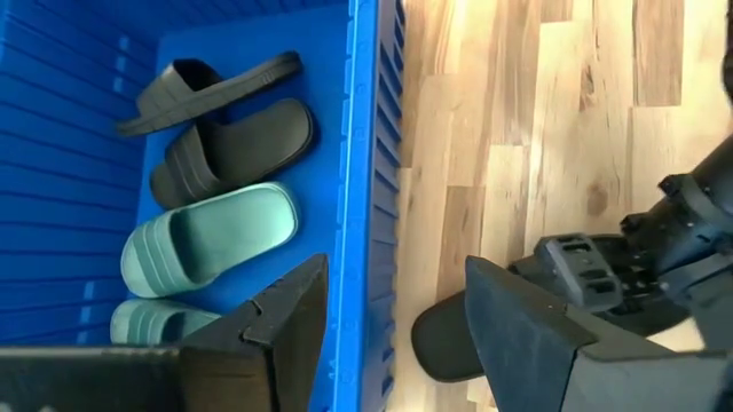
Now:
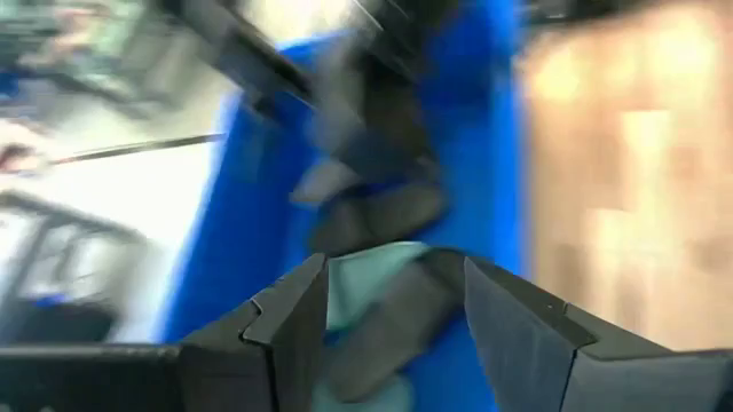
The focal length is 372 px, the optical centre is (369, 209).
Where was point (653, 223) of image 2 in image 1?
[547, 161]
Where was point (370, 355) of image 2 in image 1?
hidden
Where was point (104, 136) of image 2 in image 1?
out of view
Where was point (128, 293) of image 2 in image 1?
hidden
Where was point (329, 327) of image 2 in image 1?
[185, 291]
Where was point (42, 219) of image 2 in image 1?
out of view
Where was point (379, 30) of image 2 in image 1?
moved
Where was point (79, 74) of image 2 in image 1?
out of view
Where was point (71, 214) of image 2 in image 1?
out of view
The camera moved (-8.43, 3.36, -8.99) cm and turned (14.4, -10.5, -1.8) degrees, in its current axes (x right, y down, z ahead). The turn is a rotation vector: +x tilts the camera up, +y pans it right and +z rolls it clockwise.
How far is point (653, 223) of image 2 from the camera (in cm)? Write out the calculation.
Match in image 1: (547, 161)
Lens distortion: small
With the camera's turn undone = (547, 161) rotated by (-14.4, 10.5, 1.8) degrees = (641, 263)
Parallax in y = 263 − 223 = 40 px
Pixels from centre = 263 − 209 = 54 px
Depth = (focal length × move down − pixels from centre × move ahead) / parallax = (372 × 3.36 − 54 × (-8.99)) / 40 = (1249.92 − (-485.46)) / 40 = 1735.38 / 40 = 43.4 cm
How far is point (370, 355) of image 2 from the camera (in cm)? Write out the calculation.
Match in image 1: hidden, so can't triangulate
Depth ≈ 44.1 cm
